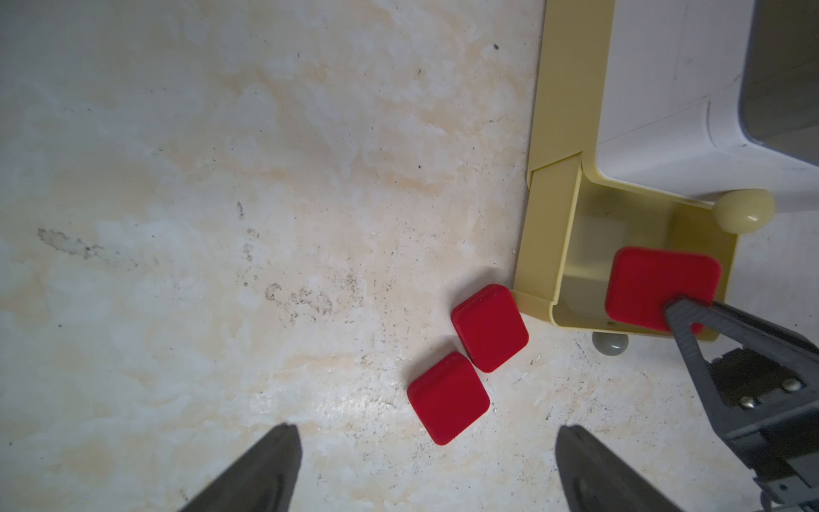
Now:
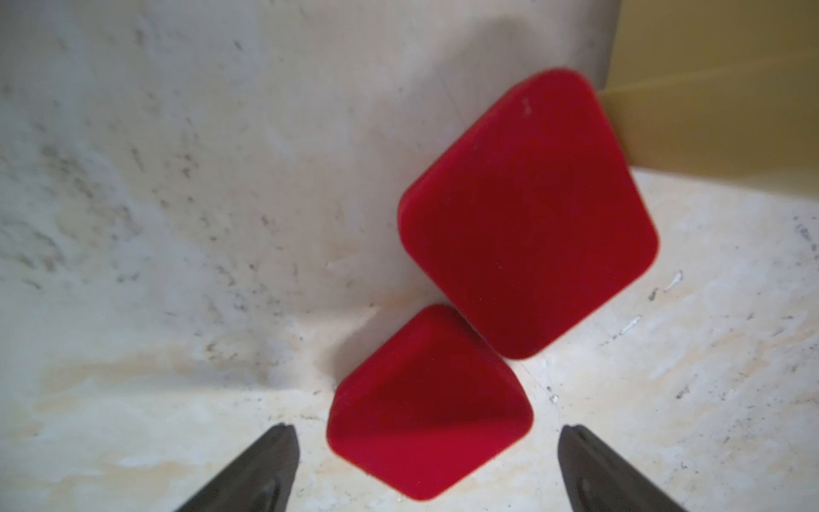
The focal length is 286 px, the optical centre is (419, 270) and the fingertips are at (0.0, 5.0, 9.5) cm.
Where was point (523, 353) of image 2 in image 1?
[488, 370]
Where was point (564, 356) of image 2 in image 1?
[499, 386]
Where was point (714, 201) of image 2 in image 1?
[547, 328]
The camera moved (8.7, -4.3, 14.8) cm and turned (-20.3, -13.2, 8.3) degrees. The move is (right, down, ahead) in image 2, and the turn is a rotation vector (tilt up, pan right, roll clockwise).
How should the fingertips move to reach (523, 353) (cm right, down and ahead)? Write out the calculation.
Same point in image 1: (488, 370)
Lens distortion: small, but non-square pixels can throw off triangulation
Depth: about 8.7 cm
Right of the camera: about 3.2 cm
Down from the camera: about 2.3 cm
Offset = (right, down, depth) - fingertips = (3.2, 2.3, 8.7) - (0.0, 5.0, 9.5) = (3.2, -2.7, -0.8) cm
Would closing now pinch that exact spot? no
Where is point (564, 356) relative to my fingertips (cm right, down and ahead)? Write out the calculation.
Same point in image 1: (499, 386)
Lens distortion: small, but non-square pixels can throw off triangulation
Depth: about 11.8 cm
Right of the camera: about 6.0 cm
Down from the camera: about 3.2 cm
Offset = (right, down, depth) - fingertips = (6.0, 3.2, 11.8) - (0.0, 5.0, 9.5) = (6.0, -1.8, 2.3) cm
Would closing now pinch that exact spot? no
